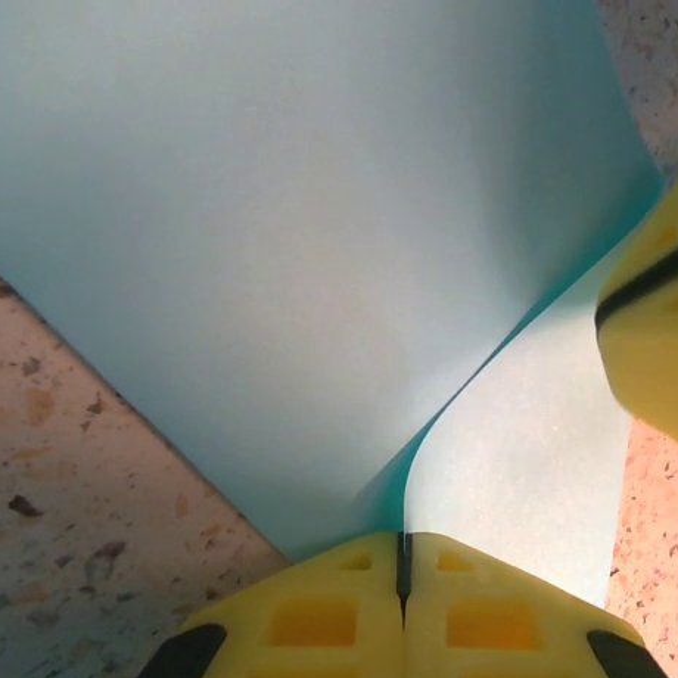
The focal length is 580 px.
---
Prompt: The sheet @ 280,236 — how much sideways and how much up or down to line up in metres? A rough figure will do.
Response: left 0.02 m and up 0.05 m

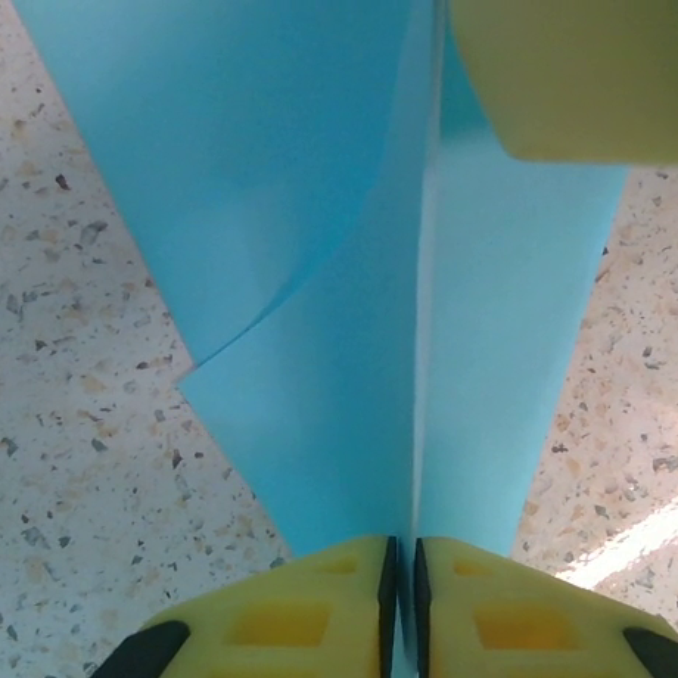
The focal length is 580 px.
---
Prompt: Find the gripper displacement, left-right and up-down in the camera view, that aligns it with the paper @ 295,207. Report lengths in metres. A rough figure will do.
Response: left 0.02 m and up 0.05 m

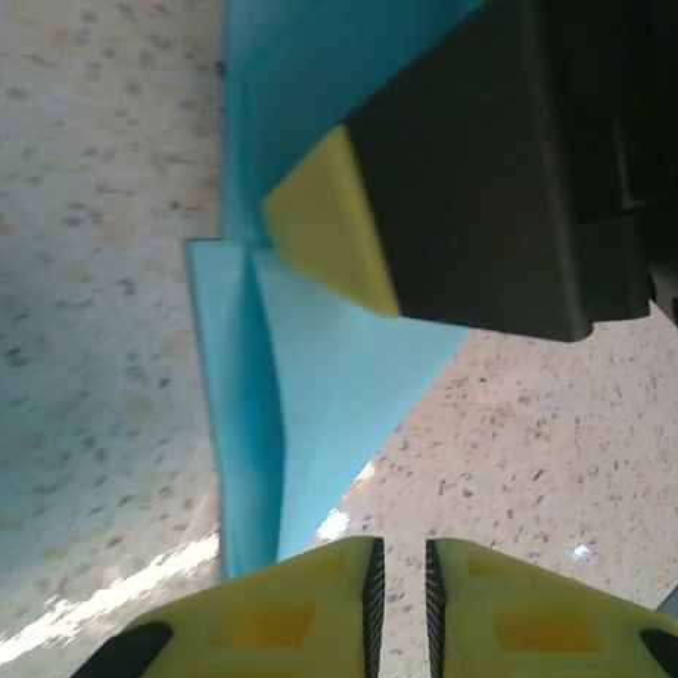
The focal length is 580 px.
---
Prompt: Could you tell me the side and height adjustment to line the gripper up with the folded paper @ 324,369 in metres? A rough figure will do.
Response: left 0.02 m and up 0.00 m

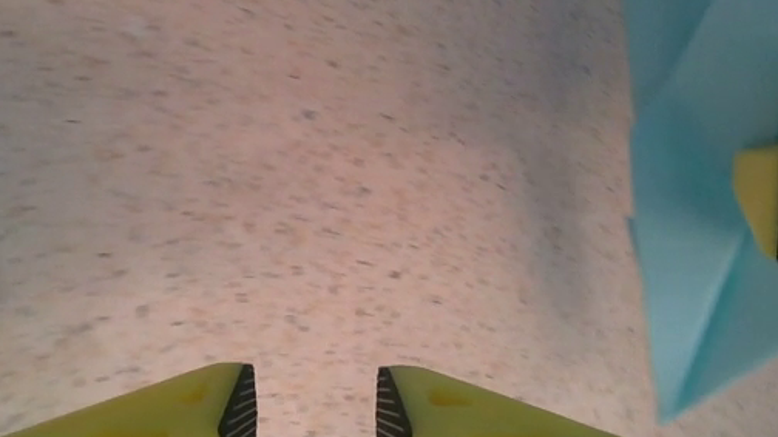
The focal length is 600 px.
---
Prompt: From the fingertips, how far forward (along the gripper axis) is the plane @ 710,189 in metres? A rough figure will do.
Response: 0.13 m

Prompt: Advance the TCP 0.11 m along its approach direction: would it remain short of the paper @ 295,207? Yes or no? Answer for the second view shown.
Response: no

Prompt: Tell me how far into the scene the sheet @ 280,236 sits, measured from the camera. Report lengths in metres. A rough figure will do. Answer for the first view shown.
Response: 0.08 m

